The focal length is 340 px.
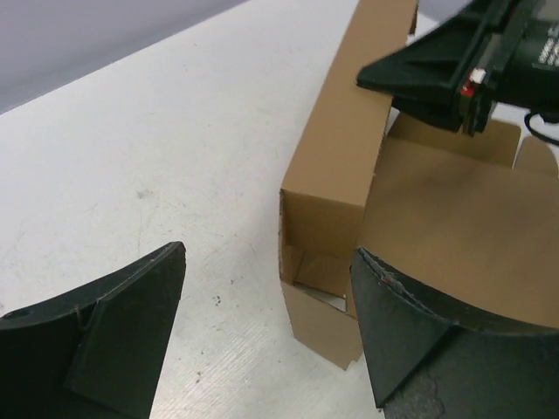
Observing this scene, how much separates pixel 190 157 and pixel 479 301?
39.7cm

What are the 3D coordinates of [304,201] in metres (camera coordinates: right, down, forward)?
(0.018, -0.008, 0.234)

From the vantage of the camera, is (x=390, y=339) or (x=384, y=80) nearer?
(x=390, y=339)

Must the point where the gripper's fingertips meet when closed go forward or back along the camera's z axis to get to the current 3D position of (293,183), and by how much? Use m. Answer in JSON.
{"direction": "forward", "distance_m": 0.085}

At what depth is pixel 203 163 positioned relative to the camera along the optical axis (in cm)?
46.6

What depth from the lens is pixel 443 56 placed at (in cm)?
24.5

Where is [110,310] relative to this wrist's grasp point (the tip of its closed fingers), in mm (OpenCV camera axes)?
(-37, 7, -63)

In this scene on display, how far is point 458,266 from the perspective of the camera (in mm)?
400

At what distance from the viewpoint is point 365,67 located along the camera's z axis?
0.275 meters

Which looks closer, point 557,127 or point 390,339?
point 390,339

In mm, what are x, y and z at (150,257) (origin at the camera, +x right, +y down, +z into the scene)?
(-46, 16, 123)

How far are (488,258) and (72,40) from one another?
662 millimetres

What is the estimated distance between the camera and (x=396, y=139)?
19.44 inches

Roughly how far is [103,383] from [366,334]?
8.3cm

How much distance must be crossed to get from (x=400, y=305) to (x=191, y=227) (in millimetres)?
360

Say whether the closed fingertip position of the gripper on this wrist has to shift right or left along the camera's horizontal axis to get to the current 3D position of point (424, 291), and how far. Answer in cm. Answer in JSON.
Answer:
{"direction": "right", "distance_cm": 4.5}

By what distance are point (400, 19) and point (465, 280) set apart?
0.938 feet

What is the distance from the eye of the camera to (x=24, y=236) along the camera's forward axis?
1.339 ft

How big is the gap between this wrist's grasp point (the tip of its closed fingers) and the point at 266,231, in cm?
27.0

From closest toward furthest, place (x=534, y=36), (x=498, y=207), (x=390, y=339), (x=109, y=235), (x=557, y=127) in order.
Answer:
(x=390, y=339), (x=534, y=36), (x=109, y=235), (x=498, y=207), (x=557, y=127)

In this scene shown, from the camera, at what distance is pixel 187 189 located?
0.446 metres

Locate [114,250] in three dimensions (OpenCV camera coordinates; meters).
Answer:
(-0.192, 0.043, 0.403)

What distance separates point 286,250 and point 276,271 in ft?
0.404

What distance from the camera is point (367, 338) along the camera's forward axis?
0.392 ft

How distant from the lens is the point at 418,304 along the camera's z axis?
0.084 meters

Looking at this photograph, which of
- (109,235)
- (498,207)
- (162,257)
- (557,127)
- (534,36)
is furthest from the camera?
(557,127)

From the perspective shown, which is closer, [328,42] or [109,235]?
[109,235]
